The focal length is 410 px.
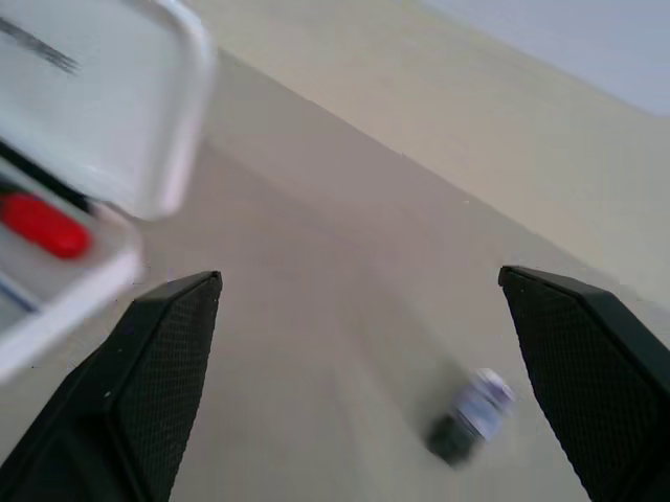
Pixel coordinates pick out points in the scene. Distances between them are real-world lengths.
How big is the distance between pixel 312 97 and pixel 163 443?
34.1 cm

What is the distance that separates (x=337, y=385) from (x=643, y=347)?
135 millimetres

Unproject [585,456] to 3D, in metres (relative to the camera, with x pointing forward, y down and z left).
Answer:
(0.070, 0.035, -0.044)

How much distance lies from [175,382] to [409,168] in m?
0.281

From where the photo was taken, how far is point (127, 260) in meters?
0.191

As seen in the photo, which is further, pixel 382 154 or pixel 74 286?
pixel 382 154

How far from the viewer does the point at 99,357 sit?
0.062m

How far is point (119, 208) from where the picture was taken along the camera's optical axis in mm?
208

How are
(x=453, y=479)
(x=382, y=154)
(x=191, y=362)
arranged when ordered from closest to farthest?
(x=191, y=362) → (x=453, y=479) → (x=382, y=154)

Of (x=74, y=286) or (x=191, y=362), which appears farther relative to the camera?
(x=74, y=286)

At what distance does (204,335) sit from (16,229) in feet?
0.482

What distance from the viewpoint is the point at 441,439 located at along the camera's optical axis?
17.7cm

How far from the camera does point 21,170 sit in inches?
8.06

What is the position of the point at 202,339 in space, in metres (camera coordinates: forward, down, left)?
(0.089, 0.019, 0.027)

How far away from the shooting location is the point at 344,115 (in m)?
0.357

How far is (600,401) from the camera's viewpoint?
6.7 cm

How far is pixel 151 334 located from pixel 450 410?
158 mm

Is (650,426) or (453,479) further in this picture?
(453,479)

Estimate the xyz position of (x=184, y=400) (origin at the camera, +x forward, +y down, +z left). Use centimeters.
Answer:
(7.7, 2.8, 2.7)

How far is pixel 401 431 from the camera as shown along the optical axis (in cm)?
17.6

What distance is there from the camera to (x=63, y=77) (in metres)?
0.192

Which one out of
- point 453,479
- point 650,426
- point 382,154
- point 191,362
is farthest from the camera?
point 382,154
